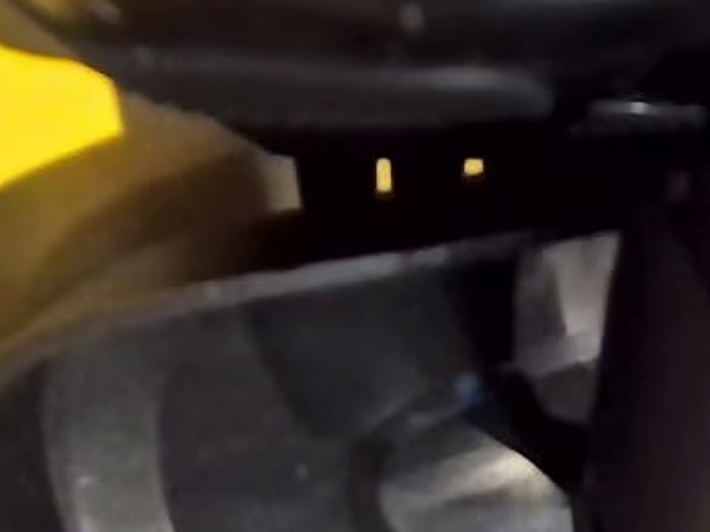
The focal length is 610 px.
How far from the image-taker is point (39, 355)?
6.9 centimetres

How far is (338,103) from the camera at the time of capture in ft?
0.19

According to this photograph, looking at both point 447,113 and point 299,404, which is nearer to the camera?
point 447,113

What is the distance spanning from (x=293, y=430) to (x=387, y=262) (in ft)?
0.16

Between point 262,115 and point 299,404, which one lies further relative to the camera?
point 299,404

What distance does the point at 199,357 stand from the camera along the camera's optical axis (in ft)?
0.32

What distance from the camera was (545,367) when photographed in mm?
99

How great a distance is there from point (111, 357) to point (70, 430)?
0.55 inches

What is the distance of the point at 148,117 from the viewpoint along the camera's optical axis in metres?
0.11

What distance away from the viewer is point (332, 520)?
0.11 m

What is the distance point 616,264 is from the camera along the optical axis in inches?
2.33

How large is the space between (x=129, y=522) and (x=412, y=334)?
58 mm

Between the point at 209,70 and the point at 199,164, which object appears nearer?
the point at 209,70

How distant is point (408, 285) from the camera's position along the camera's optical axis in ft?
0.31

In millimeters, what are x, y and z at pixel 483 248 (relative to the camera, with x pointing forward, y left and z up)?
(66, -14, 2)

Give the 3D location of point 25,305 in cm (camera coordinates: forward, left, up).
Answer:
(11.0, 5.4, -0.7)

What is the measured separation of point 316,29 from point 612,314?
0.124 feet

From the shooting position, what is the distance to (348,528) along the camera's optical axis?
111 mm

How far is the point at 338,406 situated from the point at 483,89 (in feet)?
0.21

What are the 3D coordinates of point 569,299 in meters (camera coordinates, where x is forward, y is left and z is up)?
(0.096, -0.035, -0.005)
